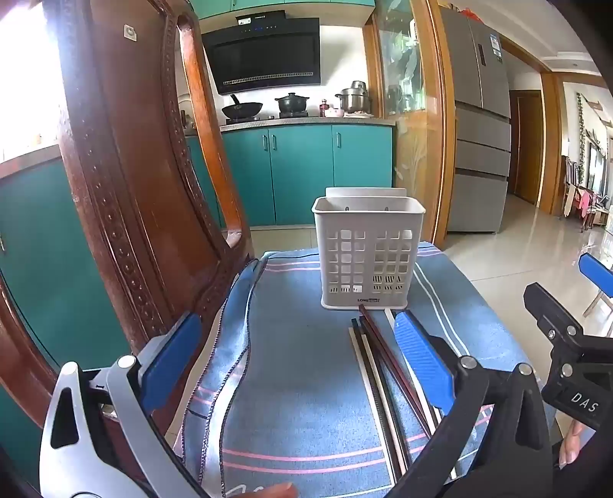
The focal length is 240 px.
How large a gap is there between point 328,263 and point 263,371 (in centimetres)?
16.8

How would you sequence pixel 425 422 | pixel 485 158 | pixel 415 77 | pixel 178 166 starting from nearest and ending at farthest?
pixel 425 422 < pixel 178 166 < pixel 415 77 < pixel 485 158

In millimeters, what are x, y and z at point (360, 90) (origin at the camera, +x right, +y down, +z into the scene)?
(521, -1282, 1546)

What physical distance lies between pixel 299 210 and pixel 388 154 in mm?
763

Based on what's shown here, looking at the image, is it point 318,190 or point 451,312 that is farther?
point 318,190

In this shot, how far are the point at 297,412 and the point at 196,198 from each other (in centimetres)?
27.6

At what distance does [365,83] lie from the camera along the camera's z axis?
1.56 metres

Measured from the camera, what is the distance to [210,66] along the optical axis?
1401 mm

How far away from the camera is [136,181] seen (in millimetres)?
172

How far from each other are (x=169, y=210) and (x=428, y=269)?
0.43 m

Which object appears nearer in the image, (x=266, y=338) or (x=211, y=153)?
(x=266, y=338)

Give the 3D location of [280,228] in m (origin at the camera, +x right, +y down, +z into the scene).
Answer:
(-0.116, -0.152, 1.758)

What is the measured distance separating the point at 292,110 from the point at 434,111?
3.415 ft

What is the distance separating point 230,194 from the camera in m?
0.38

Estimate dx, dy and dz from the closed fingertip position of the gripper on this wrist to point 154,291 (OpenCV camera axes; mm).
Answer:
(-124, 3, 48)

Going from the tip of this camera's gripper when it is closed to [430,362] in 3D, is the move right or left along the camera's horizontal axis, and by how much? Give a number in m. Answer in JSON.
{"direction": "right", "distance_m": 0.049}

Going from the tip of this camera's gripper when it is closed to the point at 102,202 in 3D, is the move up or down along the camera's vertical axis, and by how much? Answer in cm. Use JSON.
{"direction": "up", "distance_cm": 6.9}

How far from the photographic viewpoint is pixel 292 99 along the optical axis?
1503 mm

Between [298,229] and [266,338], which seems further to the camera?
[298,229]

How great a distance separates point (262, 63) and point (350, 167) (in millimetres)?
1130

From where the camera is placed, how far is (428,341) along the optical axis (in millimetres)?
76

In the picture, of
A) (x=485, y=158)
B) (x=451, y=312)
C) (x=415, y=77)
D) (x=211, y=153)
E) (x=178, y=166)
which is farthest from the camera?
(x=485, y=158)

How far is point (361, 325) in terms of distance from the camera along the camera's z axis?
0.32 meters

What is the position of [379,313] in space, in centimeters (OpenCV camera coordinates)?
(12.8, 9.9, 33.4)

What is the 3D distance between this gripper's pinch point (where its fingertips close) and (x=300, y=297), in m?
0.26

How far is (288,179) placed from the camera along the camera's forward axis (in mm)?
1574

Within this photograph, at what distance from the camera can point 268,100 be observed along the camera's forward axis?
172.1 centimetres
